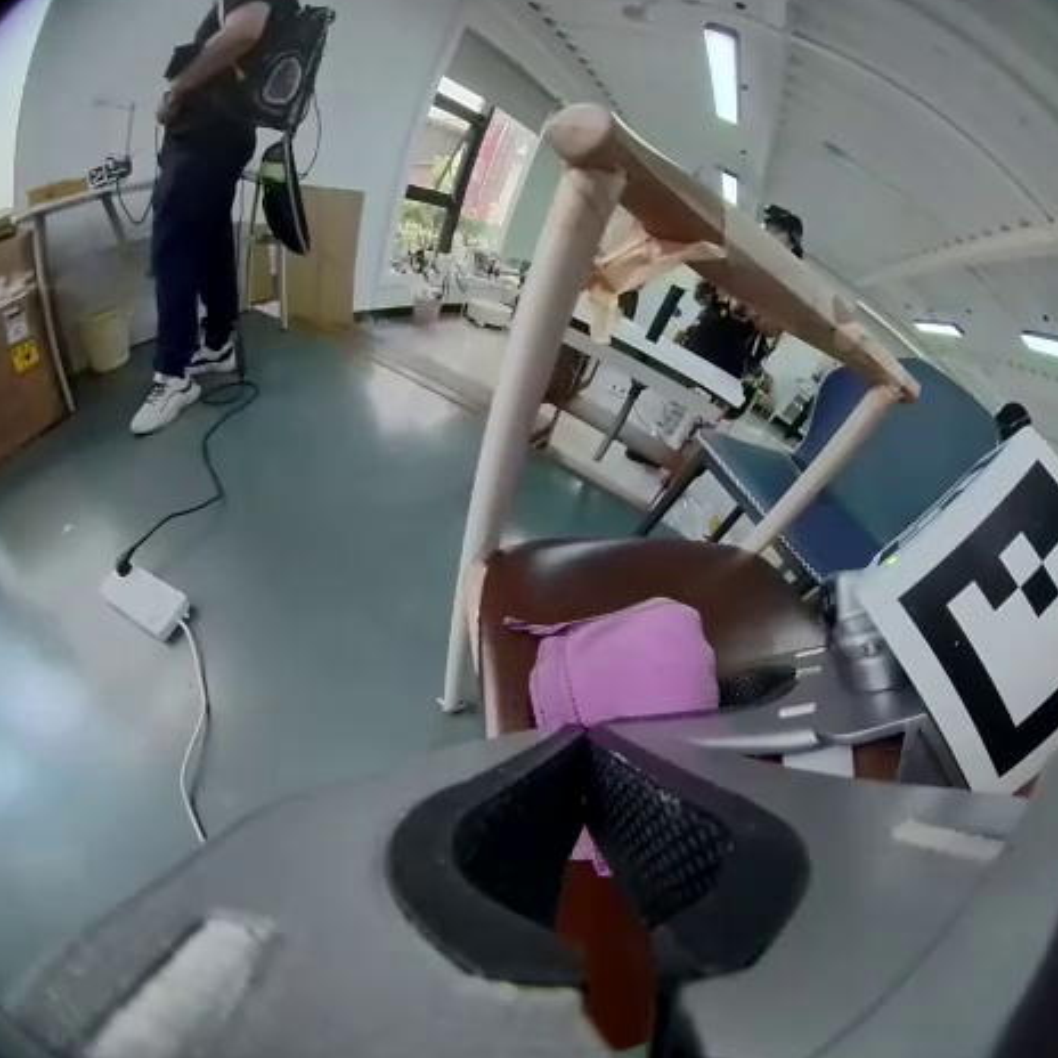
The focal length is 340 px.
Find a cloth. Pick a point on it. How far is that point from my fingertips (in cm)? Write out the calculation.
Where the fingertips would meet: at (599, 719), depth ≈ 11.0 cm
Cloth: at (646, 660), depth ≈ 15.8 cm
Ahead = object depth - fingertip depth = 15.8 - 11.0 = 4.8 cm
Right of the fingertips ≈ 2.5 cm
Down from the fingertips ≈ -0.6 cm
Straight-line distance = √(ahead² + right² + down²) = √(4.8² + 2.5² + (-0.6)²) = 5.4 cm
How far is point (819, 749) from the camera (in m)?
0.08
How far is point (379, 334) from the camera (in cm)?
192.0
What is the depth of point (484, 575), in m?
0.24
